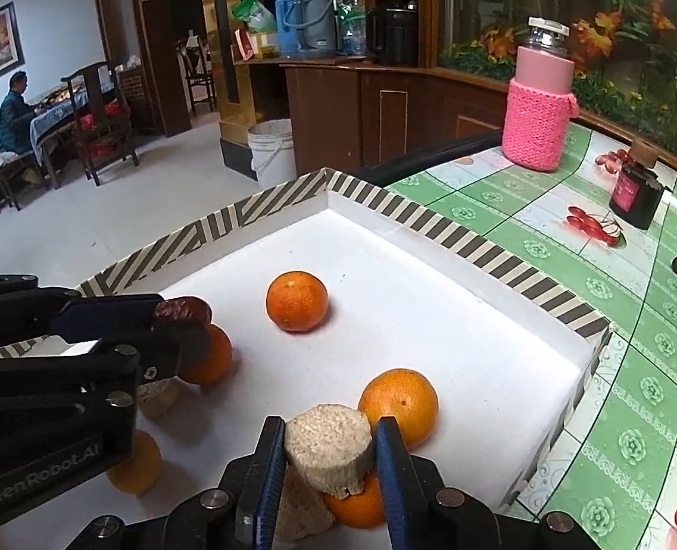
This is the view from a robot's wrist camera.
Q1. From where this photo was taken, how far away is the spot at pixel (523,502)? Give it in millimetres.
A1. Roughly 120 mm.

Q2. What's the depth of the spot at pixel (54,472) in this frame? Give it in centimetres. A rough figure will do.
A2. That's 5 cm.

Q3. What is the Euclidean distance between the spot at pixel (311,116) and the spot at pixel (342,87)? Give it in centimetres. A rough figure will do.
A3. Approximately 24 cm.

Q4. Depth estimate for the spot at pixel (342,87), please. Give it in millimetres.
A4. About 1279 mm from the camera.

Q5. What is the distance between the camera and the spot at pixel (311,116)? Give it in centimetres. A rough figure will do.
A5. It's roughly 148 cm from the lens.

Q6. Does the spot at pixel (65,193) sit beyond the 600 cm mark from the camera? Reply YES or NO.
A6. NO

